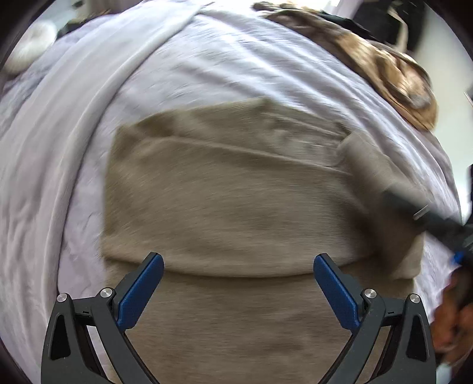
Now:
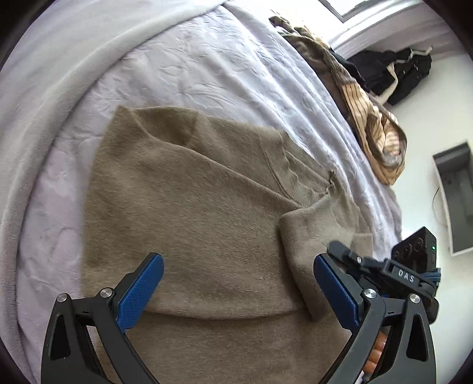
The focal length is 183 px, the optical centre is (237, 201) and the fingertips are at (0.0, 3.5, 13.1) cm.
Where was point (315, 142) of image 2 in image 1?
[310, 98]
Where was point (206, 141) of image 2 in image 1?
[188, 128]
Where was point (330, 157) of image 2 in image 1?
[333, 108]
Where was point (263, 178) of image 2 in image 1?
[244, 143]
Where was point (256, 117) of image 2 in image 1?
[236, 95]
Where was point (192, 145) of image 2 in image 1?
[176, 134]
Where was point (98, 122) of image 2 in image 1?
[107, 142]
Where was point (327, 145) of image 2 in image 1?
[327, 98]
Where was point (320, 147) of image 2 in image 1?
[318, 101]
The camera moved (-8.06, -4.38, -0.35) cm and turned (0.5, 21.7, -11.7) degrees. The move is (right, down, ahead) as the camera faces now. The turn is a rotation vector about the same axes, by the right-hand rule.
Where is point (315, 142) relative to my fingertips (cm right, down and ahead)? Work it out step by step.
Match in image 1: (310, 98)
Lens distortion: too large to triangulate
Estimated depth ≈ 26.7 cm
Right of the camera ≈ 12.6 cm
Down from the camera ≈ -9.5 cm
Offset = (right, down, depth) - fingertips = (12.6, -9.5, 26.7) - (0.0, 3.5, 13.1) = (12.6, -13.0, 13.6) cm
If I closed now, would that point be between the fingertips? no
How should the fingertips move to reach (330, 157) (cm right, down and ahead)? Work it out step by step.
Match in image 1: (333, 108)
Lens distortion: too large to triangulate
Estimated depth ≈ 28.1 cm
Right of the camera ≈ 16.1 cm
Down from the camera ≈ -7.6 cm
Offset = (right, down, depth) - fingertips = (16.1, -7.6, 28.1) - (0.0, 3.5, 13.1) = (16.1, -11.1, 15.0) cm
If I closed now, would that point be between the fingertips? no
